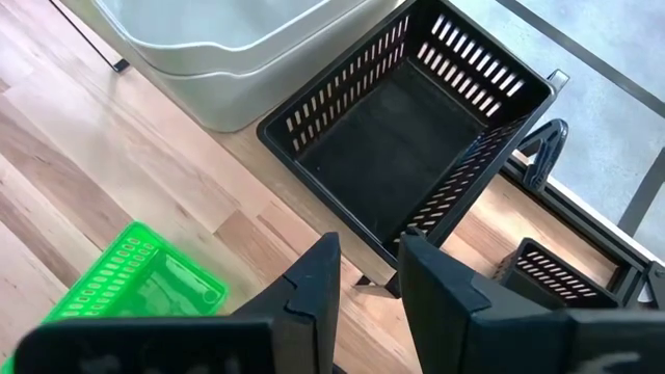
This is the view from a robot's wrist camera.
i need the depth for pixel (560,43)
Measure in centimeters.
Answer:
Around 150.7 centimeters.
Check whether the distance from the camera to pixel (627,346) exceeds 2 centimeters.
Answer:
yes
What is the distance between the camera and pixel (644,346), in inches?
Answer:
Roughly 1.4 inches.
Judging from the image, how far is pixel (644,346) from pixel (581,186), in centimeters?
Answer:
About 156.7 centimeters.
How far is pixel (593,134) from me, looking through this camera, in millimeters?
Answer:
Approximately 1380 millimeters.
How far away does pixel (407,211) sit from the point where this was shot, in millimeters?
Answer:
The depth is 235 millimeters.
